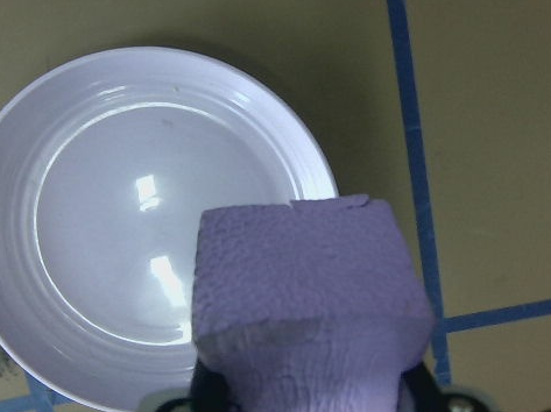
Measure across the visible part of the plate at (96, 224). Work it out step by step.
True span ≈ 19.0 cm
Opposite edges: (10, 355), (234, 69)
Apparent span = √((234 − 10)² + (355 − 69)²) = 363 px
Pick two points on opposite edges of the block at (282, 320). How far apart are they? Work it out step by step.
True span ≈ 5.6 cm
Opposite edges: (192, 320), (433, 320)
Apparent span = 433 − 192 = 241 px
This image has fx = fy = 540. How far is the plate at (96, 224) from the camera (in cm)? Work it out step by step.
Depth = focal length × true span ÷ apparent span = 540 × 19.0 ÷ 363 = 28.3 cm
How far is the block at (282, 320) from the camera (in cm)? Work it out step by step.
Depth = focal length × true span ÷ apparent span = 540 × 5.6 ÷ 241 = 12.5 cm
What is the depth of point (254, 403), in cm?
12.8
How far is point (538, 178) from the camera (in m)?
0.309
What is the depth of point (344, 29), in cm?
29.0
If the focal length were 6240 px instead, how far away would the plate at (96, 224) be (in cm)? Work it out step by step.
Depth = focal length × true span ÷ apparent span = 6240 × 19.0 ÷ 363 = 326.6 cm
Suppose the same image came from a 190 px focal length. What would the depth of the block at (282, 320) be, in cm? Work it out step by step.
Depth = focal length × true span ÷ apparent span = 190 × 5.6 ÷ 241 = 4.4 cm
